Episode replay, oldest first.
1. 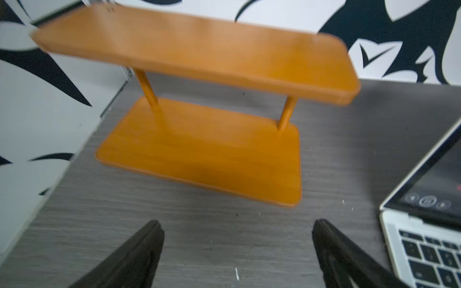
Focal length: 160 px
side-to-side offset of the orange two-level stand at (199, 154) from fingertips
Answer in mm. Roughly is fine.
51 mm to the left.
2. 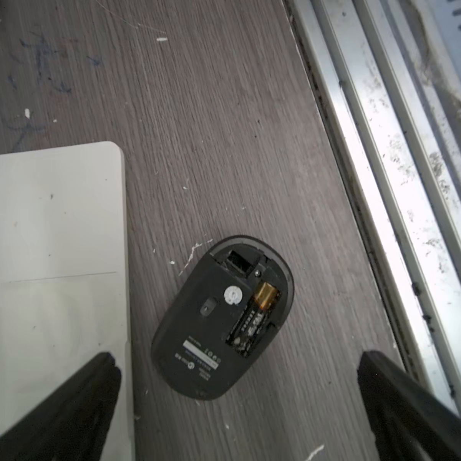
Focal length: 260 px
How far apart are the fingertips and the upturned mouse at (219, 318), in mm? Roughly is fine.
51 mm.
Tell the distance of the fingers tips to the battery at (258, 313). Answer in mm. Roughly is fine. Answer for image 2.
54 mm.
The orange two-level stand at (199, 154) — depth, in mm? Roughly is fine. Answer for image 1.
232 mm.
